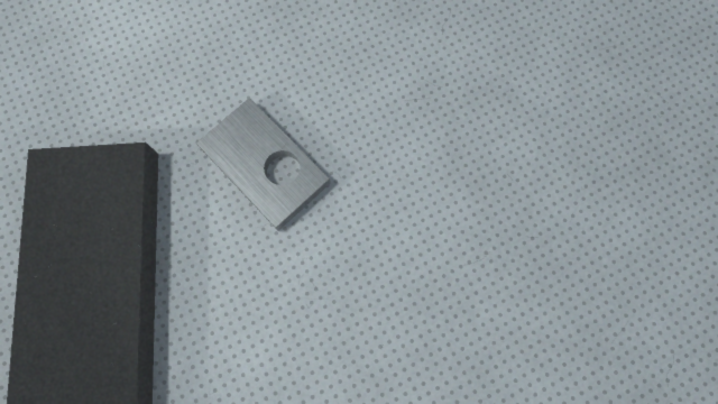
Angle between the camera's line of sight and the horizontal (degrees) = 76
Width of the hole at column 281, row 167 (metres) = 0.03
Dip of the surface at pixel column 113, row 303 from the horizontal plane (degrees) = 0
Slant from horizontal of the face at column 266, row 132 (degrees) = 0
